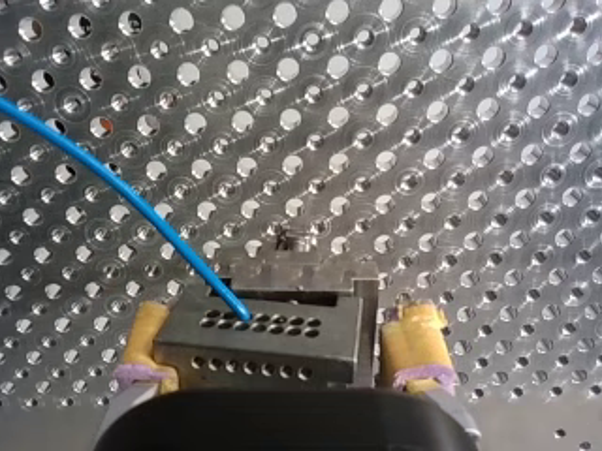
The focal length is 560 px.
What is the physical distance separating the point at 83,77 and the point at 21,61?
0.03 metres

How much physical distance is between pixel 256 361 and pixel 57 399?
0.21 meters

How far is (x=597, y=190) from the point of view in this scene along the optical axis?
0.25 m

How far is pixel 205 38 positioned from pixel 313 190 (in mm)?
77

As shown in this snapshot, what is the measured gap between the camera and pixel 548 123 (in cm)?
23.9

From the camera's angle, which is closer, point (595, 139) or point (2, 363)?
point (595, 139)

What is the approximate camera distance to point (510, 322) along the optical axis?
28.2 cm

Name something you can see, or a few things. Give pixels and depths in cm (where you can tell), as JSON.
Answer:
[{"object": "dark connector", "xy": [260, 344], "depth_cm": 14.1}, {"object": "perforated table", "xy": [490, 141], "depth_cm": 24.2}, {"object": "blue cable", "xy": [96, 170]}]

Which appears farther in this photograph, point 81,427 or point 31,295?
point 81,427

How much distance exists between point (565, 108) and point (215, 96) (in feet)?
0.47

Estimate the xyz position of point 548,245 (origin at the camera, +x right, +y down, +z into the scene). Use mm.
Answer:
(113, 9, 263)

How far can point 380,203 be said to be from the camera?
0.26m

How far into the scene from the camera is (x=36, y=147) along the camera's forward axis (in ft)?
0.80

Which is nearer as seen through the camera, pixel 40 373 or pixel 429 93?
pixel 429 93

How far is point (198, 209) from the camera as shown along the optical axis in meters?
0.26

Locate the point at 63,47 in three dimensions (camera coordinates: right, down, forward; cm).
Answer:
(-9.5, -7.1, 22.6)

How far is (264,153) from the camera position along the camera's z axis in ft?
0.80

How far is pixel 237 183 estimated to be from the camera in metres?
0.25
